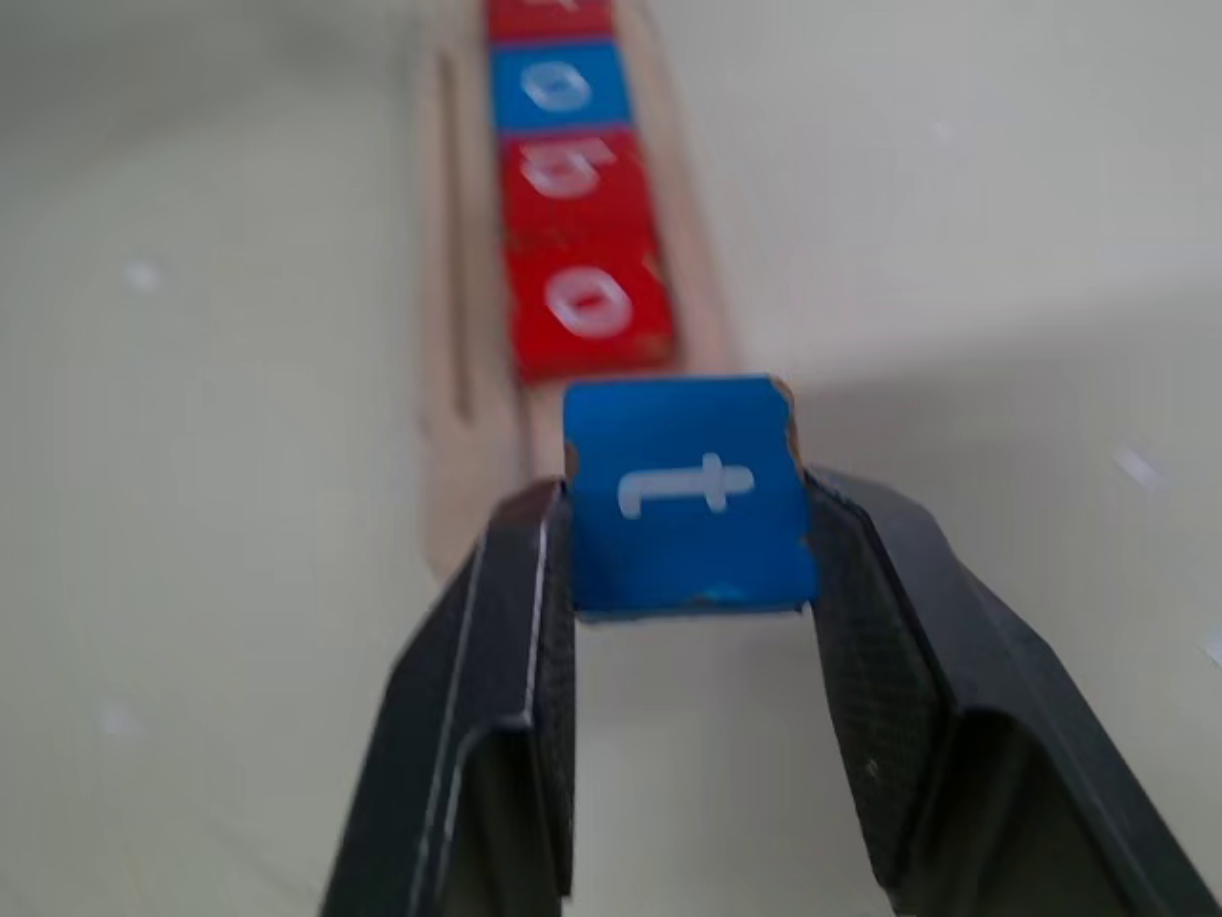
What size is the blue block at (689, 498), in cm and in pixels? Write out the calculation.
Actual span ≈ 3.1 cm
Endpoints: (683, 378), (696, 611)
Apparent span = sqrt((696 - 683)^2 + (611 - 378)^2) = 233 px
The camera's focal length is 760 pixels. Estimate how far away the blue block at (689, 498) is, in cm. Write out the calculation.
Distance = focal length * actual span / apparent span = 760 * 3.1 / 233 = 10.1 cm
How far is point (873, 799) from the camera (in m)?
0.072
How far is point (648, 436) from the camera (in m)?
0.098
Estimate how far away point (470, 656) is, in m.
0.065
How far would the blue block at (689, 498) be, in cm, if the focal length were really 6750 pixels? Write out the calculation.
Distance = focal length * actual span / apparent span = 6750 * 3.1 / 233 = 89.8 cm
